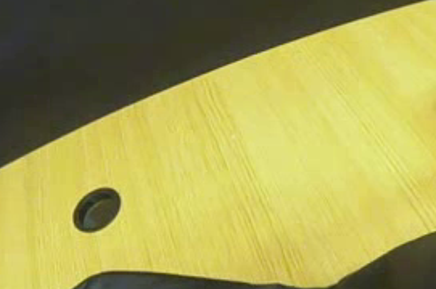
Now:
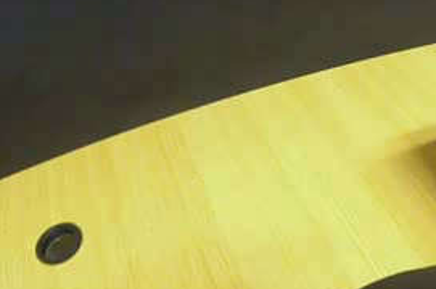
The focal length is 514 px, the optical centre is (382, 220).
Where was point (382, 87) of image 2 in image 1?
[426, 34]
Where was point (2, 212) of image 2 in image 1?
[39, 182]
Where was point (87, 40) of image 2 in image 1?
[113, 3]
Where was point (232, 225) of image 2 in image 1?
[277, 182]
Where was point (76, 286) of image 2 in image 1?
[116, 254]
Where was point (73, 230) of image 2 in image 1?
[111, 195]
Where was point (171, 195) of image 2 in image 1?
[212, 154]
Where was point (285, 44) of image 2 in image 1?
out of view
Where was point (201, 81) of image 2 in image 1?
[237, 36]
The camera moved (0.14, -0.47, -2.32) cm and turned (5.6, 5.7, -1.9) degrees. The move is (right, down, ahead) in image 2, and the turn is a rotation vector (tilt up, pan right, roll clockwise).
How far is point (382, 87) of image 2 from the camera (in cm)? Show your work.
Same point in image 1: (426, 34)
Lens distortion: too large to triangulate
Depth by eye ≈ 64.3 cm
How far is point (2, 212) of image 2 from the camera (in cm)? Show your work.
Same point in image 1: (39, 182)
Lens distortion: too large to triangulate
Depth by eye ≈ 47.9 cm
